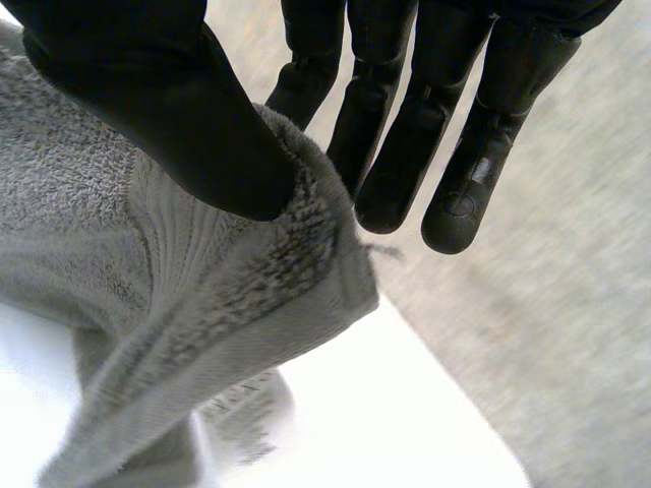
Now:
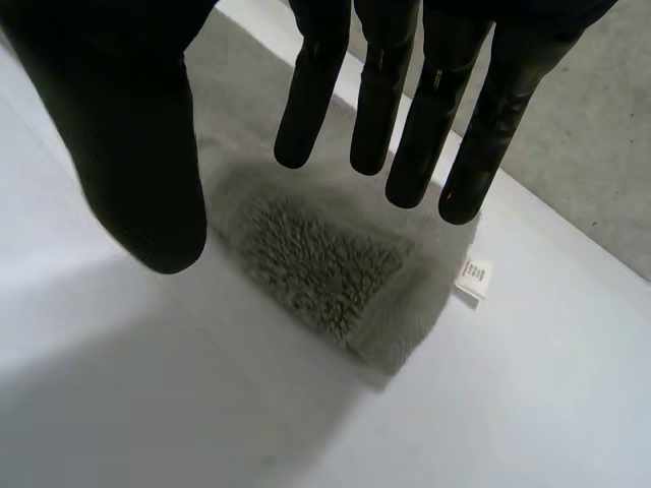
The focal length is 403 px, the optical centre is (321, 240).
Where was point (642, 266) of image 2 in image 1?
[466, 389]
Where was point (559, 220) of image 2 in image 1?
[414, 345]
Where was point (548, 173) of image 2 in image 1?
[413, 307]
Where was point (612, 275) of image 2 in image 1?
[436, 397]
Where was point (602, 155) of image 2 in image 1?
[448, 304]
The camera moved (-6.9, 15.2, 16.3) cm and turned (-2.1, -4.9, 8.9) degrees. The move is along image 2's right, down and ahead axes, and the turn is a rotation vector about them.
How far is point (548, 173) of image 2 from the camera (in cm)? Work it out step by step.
Match in image 1: (413, 307)
Lens distortion: small
Without the rotation = (413, 307) rotated by (2.1, 4.9, -8.9) degrees = (458, 275)
Shift in y = 275 − 173 = 102 px
Pixels from centre = 275 − 240 = 35 px
Depth = (focal length × move down − pixels from centre × move ahead) ÷ shift = (403 × 15.2 − 35 × 16.3) ÷ 102 = (6125.6 − 570.5) ÷ 102 = 5555.1 ÷ 102 = 54.5 cm
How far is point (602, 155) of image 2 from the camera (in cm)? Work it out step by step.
Match in image 1: (448, 304)
Lens distortion: small
Without the rotation = (448, 304) rotated by (2.1, 4.9, -8.9) degrees = (494, 267)
Shift in y = 267 − 155 = 112 px
Pixels from centre = 267 − 240 = 27 px
Depth = (focal length × move down − pixels from centre × move ahead) ÷ shift = (403 × 15.2 − 27 × 16.3) ÷ 112 = (6125.6 − 440.1) ÷ 112 = 5685.5 ÷ 112 = 50.8 cm
